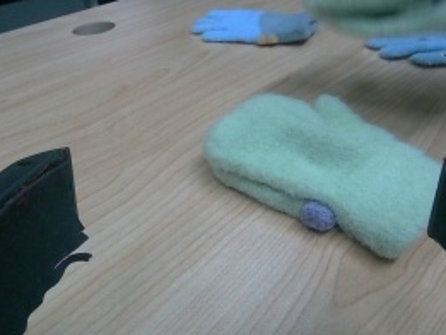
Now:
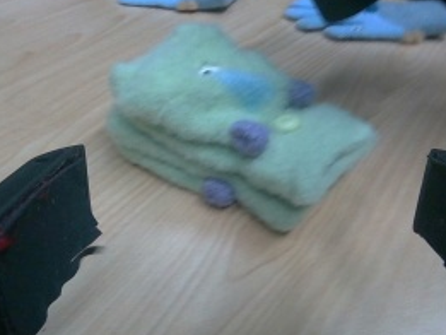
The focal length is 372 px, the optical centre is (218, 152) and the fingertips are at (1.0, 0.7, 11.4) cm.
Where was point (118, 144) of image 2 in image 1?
[215, 167]
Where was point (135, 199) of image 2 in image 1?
[233, 220]
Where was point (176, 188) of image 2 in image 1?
[273, 211]
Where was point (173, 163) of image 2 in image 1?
[271, 186]
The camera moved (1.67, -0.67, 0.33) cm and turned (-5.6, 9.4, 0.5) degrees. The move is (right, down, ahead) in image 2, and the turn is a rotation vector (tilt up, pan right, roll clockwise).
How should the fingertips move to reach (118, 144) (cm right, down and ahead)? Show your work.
In image 1: (215, 167)
Lens distortion: small
Without the rotation = (215, 167) rotated by (5.6, -9.4, -0.5) degrees = (153, 131)
Shift in x = 153 − 118 = 35 px
Pixels from centre = 153 − 218 = -65 px
Depth = (focal length × move right − pixels from centre × move ahead) ÷ shift = (372 × 1.67 − (-65) × 0.33) ÷ 35 = (621.24 − (-21.45)) ÷ 35 = 642.69 ÷ 35 = 18.4 cm
Right of the camera = (x − centre x) × depth ÷ focal length = (118 − 218) × 18.4 ÷ 372 = -4.9 cm
Down from the camera = (y − centre y) × depth ÷ focal length = (144 − 152) × 18.4 ÷ 372 = -0.4 cm
From the fingertips = (right, down, depth) − fingertips = (-4.9, -0.4, 18.4) − (1.0, 0.7, 11.4) = (-5.9, -1.1, 7.0) cm
Is that point where the fingertips would close? no
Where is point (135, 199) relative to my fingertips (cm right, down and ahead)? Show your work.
In image 1: (233, 220)
Lens distortion: small
Without the rotation = (233, 220) rotated by (5.6, -9.4, -0.5) degrees = (172, 183)
Shift in x = 172 − 135 = 37 px
Pixels from centre = 172 − 218 = -46 px
Depth = (focal length × move right − pixels from centre × move ahead) ÷ shift = (372 × 1.67 − (-46) × 0.33) ÷ 37 = (621.24 − (-15.18)) ÷ 37 = 636.42 ÷ 37 = 17.2 cm
Right of the camera = (x − centre x) × depth ÷ focal length = (135 − 218) × 17.2 ÷ 372 = -3.8 cm
Down from the camera = (y − centre y) × depth ÷ focal length = (199 − 152) × 17.2 ÷ 372 = 2.2 cm
From the fingertips = (right, down, depth) − fingertips = (-3.8, 2.2, 17.2) − (1.0, 0.7, 11.4) = (-4.8, 1.5, 5.8) cm
Is that point where the fingertips would close? no
